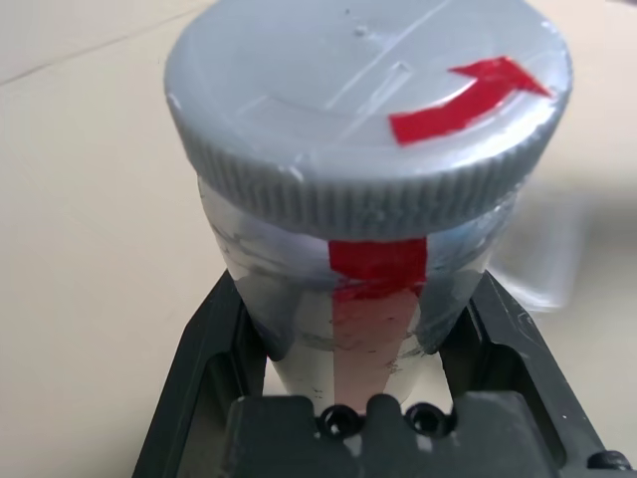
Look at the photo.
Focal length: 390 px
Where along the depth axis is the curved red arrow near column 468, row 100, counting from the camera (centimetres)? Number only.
4.8

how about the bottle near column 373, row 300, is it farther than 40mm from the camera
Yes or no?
yes

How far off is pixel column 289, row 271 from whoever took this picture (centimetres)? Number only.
6.0

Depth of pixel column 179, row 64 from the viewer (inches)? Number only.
2.2

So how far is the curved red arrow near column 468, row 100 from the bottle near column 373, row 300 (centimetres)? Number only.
3.2

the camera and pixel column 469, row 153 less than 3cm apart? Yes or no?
no

